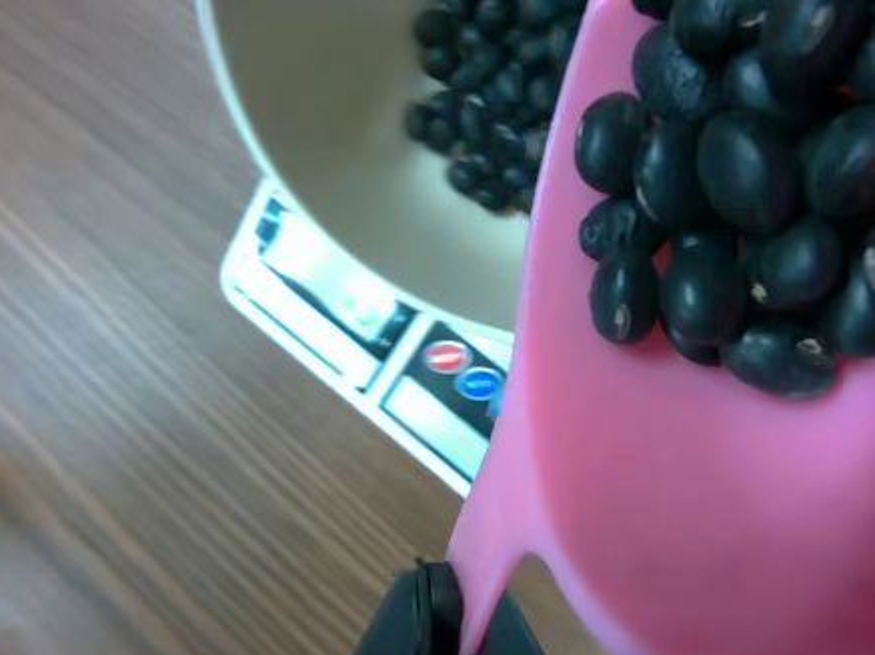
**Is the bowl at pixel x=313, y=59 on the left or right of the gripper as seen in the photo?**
Left

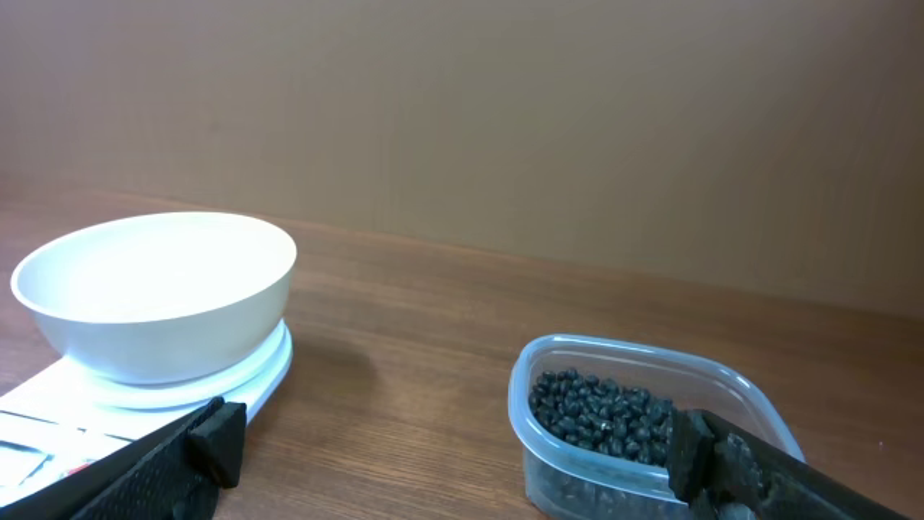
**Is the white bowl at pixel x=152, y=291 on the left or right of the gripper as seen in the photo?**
Left

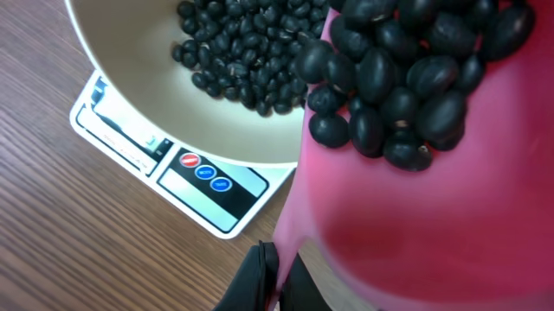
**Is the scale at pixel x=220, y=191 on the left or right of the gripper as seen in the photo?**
Left

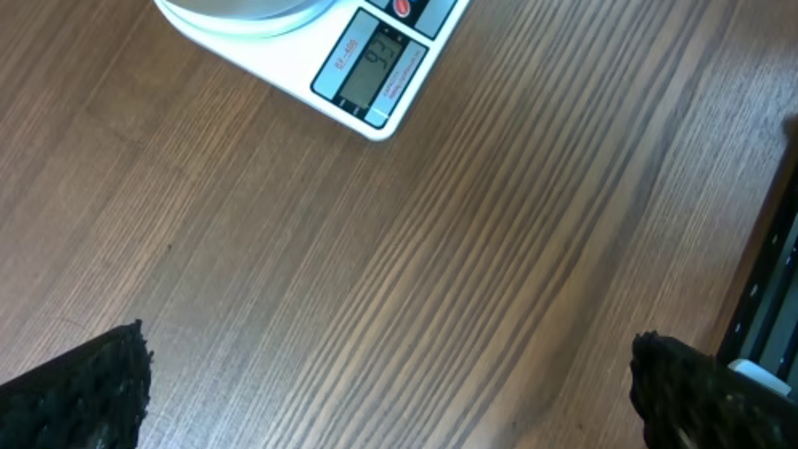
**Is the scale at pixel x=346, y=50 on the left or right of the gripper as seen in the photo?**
Left

